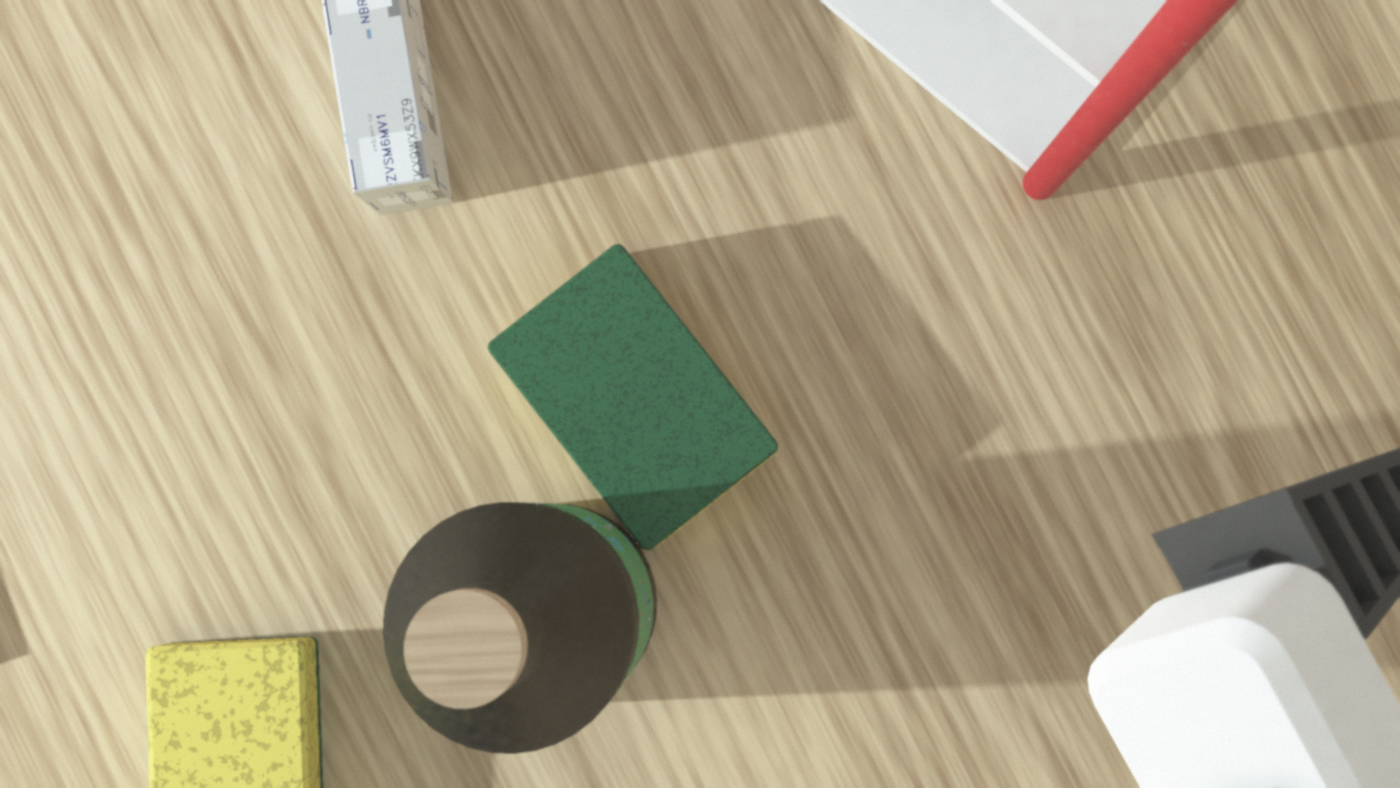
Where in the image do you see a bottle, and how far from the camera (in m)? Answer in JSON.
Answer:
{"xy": [517, 623], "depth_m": 0.620}

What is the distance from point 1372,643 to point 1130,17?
0.991 ft

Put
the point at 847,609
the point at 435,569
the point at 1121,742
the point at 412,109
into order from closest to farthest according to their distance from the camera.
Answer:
the point at 1121,742, the point at 435,569, the point at 412,109, the point at 847,609

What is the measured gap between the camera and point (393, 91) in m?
0.859

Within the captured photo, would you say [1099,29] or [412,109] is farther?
[412,109]

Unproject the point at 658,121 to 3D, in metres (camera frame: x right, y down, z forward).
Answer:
(-0.016, -0.104, 0.924)

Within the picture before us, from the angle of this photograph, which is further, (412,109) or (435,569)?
(412,109)

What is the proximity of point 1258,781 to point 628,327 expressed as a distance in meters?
0.477

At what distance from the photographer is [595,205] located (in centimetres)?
92.3

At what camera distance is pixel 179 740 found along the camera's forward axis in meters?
0.884

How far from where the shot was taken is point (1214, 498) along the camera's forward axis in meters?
0.912

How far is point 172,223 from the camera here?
0.926 metres

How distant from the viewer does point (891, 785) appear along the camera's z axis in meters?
0.910

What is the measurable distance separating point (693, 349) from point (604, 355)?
0.107 feet

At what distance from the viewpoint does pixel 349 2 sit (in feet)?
2.823

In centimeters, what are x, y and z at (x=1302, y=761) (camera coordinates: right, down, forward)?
(10.6, 6.5, 42.6)

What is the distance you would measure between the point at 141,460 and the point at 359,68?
179 mm

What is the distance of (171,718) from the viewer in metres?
0.884
